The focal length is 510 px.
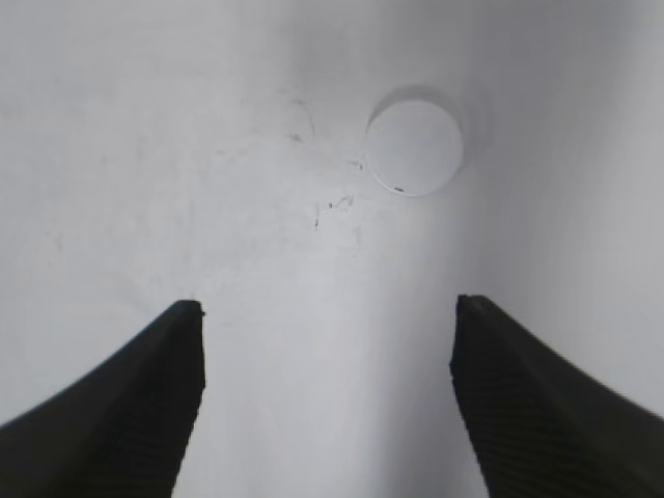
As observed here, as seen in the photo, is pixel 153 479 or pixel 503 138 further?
pixel 503 138

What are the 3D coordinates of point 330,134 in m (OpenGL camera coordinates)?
(-0.002, 0.039, -0.209)

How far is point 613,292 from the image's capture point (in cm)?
21.6

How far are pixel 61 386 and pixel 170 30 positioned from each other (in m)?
0.201

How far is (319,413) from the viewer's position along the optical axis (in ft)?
0.860

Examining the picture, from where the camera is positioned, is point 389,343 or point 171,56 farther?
point 389,343

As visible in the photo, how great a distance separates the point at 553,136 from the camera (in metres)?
0.197

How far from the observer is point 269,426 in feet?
0.886

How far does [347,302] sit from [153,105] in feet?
0.398

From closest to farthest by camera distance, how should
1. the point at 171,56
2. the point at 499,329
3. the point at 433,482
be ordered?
the point at 499,329
the point at 171,56
the point at 433,482

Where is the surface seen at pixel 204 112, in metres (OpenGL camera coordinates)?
(-0.054, 0.049, -0.214)

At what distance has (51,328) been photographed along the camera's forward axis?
0.268 metres

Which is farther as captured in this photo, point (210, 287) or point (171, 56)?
point (210, 287)

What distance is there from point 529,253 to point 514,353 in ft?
0.443

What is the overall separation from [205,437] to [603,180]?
233 mm

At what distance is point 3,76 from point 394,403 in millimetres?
232

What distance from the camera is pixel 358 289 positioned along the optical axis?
234 mm

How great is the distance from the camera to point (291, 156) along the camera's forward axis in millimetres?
215

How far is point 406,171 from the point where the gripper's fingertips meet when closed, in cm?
10.0

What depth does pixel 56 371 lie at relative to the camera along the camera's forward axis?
0.278 m

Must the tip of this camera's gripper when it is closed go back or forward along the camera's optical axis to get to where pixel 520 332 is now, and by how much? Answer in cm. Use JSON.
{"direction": "back", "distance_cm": 2.3}

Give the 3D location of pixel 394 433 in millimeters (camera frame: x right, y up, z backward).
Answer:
(31, -103, -260)

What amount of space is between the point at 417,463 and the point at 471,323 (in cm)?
18.8

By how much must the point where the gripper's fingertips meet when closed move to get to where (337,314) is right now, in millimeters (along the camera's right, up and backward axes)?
(3, -15, -119)

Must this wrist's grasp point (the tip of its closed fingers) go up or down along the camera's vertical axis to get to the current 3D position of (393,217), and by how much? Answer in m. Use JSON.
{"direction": "up", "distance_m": 0.031}

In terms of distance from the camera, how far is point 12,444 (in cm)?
6.7

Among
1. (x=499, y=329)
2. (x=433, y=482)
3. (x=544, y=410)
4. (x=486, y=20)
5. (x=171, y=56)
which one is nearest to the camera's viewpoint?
(x=544, y=410)
